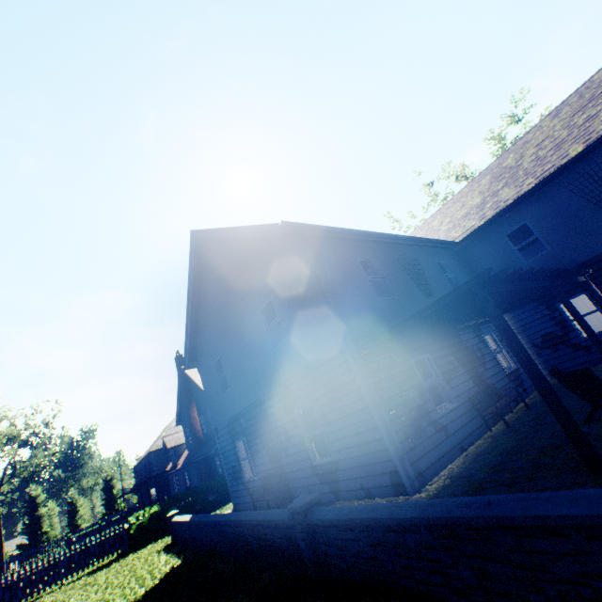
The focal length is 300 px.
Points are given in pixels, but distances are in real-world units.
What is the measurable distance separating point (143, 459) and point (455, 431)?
5392 cm

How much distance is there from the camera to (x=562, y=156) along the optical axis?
11.7 m

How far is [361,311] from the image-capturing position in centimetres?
838

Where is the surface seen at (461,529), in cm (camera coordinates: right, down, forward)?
(152, 217, 286)

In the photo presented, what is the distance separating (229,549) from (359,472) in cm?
373

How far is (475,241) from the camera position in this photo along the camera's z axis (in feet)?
46.3

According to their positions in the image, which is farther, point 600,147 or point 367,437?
point 600,147

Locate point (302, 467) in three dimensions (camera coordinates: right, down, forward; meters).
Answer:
(0.04, 5.02, 9.10)

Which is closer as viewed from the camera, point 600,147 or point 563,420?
point 563,420

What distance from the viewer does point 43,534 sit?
50.8m

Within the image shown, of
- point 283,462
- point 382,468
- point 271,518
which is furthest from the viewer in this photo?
point 283,462

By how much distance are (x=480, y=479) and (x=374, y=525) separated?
311 cm

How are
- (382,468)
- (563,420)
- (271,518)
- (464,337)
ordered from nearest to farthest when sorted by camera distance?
(563,420)
(271,518)
(382,468)
(464,337)

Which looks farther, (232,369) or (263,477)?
(232,369)

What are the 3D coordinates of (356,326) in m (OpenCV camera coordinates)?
(1.48, 0.68, 7.95)

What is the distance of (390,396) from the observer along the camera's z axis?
7.24m

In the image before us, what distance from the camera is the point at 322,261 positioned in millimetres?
8617

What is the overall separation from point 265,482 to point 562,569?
10003 mm

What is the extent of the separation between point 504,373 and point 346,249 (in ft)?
24.2

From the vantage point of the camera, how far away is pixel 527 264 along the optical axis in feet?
41.5

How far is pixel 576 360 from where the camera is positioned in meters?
11.6

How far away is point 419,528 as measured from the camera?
321 cm

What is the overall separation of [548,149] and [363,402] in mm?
14242
